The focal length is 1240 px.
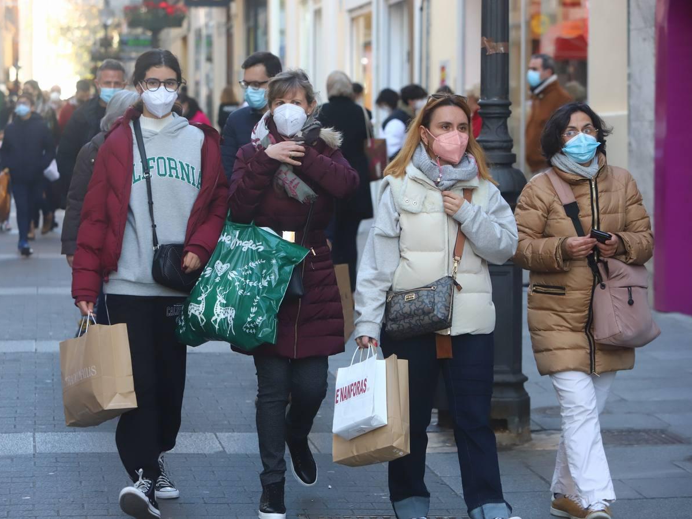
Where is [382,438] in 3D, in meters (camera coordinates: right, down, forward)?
(0.13, 0.66, 4.56)

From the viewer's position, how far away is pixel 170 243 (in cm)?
505

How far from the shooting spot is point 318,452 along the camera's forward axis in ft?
20.8

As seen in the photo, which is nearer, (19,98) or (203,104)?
(19,98)

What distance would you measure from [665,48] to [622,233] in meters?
5.88

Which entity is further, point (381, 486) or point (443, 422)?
point (443, 422)

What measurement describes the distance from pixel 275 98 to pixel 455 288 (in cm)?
112

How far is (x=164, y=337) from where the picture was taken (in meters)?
5.11

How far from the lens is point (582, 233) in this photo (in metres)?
5.17

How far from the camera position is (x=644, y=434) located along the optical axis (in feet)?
22.5

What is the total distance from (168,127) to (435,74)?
12.3 meters

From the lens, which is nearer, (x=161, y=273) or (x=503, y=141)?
(x=161, y=273)

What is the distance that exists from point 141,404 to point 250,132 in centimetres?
233

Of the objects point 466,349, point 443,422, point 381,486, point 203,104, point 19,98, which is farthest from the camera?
point 203,104

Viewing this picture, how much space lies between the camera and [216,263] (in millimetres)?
5002

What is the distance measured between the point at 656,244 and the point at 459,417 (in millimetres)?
6281

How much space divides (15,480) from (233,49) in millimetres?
31897

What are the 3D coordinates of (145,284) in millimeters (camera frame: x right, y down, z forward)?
(-816, 100, 5021)

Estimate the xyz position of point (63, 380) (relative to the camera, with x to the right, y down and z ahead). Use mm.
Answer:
(-1138, 486, 4959)

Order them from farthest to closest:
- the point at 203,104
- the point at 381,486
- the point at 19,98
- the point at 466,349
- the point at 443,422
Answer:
the point at 203,104 → the point at 19,98 → the point at 443,422 → the point at 381,486 → the point at 466,349

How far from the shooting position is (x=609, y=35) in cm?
1177

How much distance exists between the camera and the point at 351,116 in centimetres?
1002

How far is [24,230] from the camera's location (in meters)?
14.6
